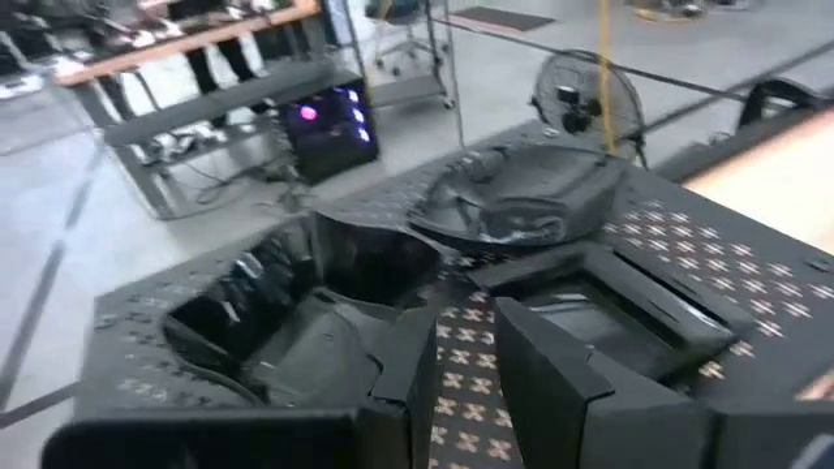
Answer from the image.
Is the plates located at (523, 207) inside 200 mm of the manipulator's finger tips? Write 1 for yes and 0 for no.
1
